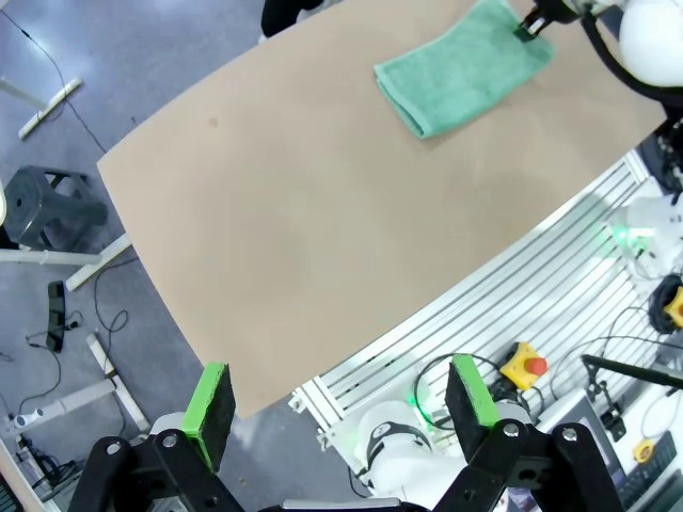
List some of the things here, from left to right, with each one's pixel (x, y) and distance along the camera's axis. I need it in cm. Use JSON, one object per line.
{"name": "gray plastic stool", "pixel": [33, 202], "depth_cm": 116.5}
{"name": "green cloth", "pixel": [441, 85], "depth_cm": 67.1}
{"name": "yellow emergency stop button", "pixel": [645, 450], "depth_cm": 72.3}

